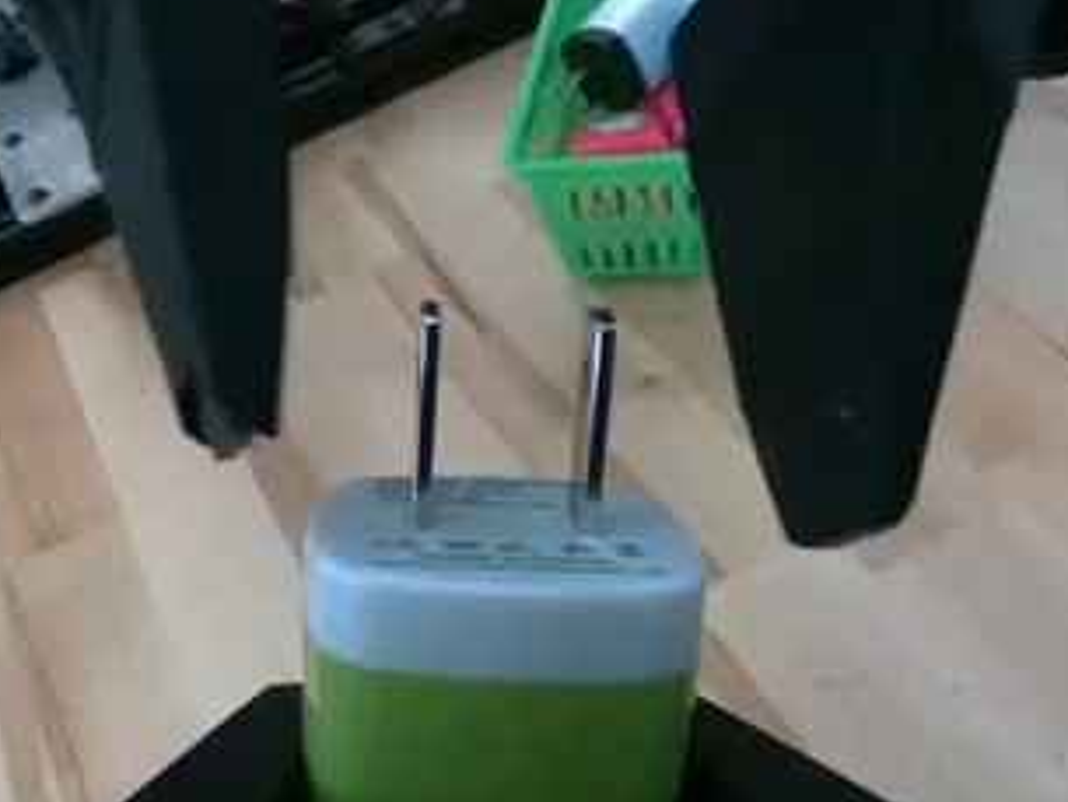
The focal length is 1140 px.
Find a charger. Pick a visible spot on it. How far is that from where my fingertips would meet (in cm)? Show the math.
Where the fingertips would meet: pixel (479, 723), depth ≈ 11.0 cm
Charger: pixel (495, 726), depth ≈ 7.8 cm
Ahead = object depth - fingertip depth = 7.8 - 11.0 = -3.2 cm
Right of the fingertips ≈ -0.2 cm
Down from the fingertips ≈ -0.5 cm
Total distance = √(ahead² + right² + down²) = √((-3.2)² + (-0.2)² + (-0.5)²) = 3.2 cm
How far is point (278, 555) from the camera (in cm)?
34.8
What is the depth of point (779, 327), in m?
0.099
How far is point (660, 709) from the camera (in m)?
0.078
